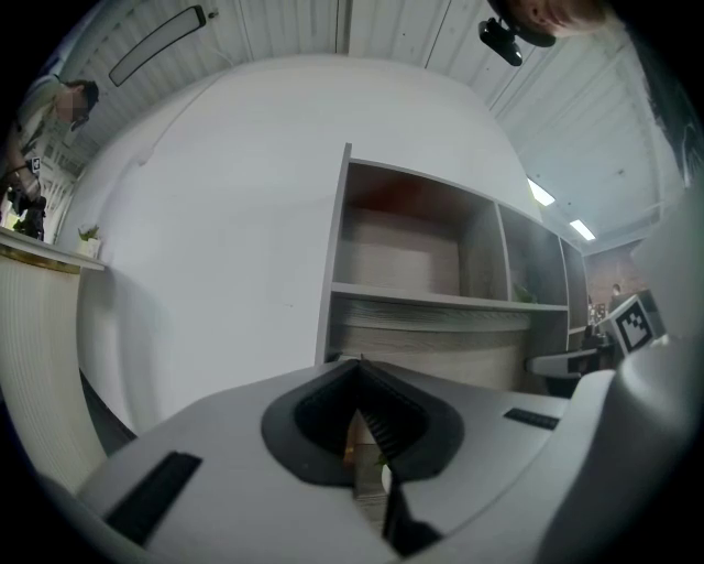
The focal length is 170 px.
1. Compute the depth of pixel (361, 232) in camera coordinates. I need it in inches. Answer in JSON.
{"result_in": 14.3}
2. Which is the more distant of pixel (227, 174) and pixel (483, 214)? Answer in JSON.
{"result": "pixel (227, 174)"}
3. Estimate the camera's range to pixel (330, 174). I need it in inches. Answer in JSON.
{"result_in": 15.5}
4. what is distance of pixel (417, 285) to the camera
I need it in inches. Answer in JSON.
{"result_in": 14.0}
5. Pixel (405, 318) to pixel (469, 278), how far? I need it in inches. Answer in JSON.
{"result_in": 7.1}
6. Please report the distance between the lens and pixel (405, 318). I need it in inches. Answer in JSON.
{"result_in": 12.9}
